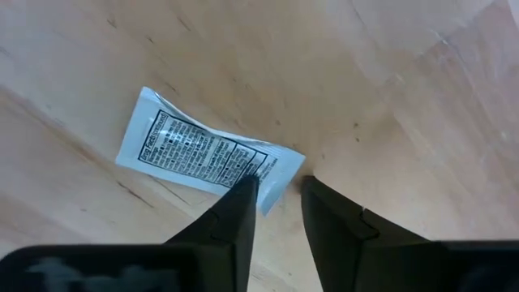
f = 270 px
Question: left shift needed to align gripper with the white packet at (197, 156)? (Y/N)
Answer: Y

